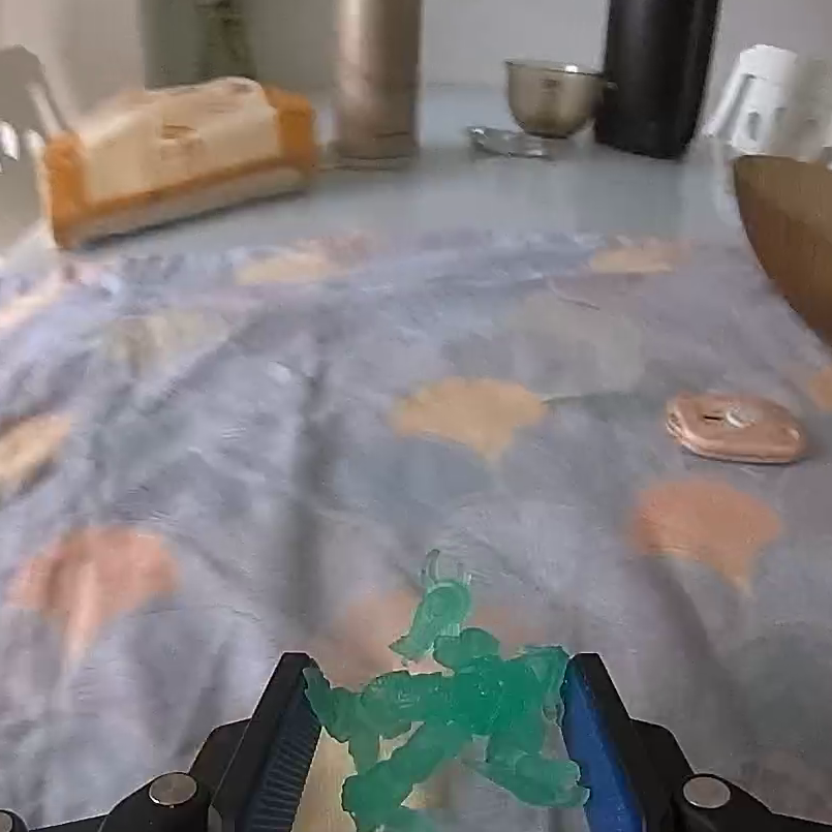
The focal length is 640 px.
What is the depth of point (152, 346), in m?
0.251
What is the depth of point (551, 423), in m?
0.225
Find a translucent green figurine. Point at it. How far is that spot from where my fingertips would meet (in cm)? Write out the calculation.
Where the fingertips would meet: at (434, 672), depth ≈ 13.1 cm
Translucent green figurine: at (485, 700), depth ≈ 10.3 cm
Forward = object depth - fingertip depth = 10.3 - 13.1 = -2.8 cm
Right of the fingertips ≈ 0.9 cm
Down from the fingertips ≈ -0.2 cm
Distance = √(forward² + right² + down²) = √((-2.8)² + 0.9² + (-0.2)²) = 2.9 cm
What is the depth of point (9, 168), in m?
0.513
